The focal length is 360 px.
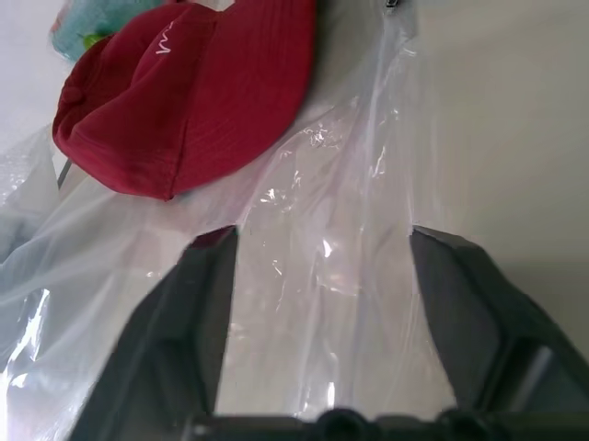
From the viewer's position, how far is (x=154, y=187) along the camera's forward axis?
0.225 meters

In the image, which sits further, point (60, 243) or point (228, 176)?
point (60, 243)

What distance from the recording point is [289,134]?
6.84 inches

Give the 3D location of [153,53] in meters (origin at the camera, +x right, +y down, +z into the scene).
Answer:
(-0.086, -0.102, 0.217)

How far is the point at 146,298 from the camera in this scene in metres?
0.069

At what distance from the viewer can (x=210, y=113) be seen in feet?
0.660

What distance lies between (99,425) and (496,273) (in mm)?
76

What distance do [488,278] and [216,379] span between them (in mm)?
62

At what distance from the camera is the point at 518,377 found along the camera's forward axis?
6.6 cm

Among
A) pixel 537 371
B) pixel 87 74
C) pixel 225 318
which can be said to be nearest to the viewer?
pixel 537 371

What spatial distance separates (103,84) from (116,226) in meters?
0.105

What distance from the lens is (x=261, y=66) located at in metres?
0.187

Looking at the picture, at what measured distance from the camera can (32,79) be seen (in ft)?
1.766

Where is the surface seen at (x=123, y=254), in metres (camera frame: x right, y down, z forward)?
(-0.120, 0.024, 0.254)

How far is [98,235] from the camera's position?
287 millimetres

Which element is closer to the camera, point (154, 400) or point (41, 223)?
point (154, 400)

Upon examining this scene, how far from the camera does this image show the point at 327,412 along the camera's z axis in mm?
60

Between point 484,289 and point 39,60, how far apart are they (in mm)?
692

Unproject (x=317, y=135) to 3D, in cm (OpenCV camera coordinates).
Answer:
(1.0, -3.8, 16.0)

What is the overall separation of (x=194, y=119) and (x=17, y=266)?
255 millimetres

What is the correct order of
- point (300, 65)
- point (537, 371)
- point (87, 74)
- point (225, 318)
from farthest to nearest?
point (87, 74), point (300, 65), point (225, 318), point (537, 371)

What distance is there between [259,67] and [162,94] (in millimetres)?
64

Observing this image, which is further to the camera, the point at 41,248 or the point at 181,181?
the point at 41,248
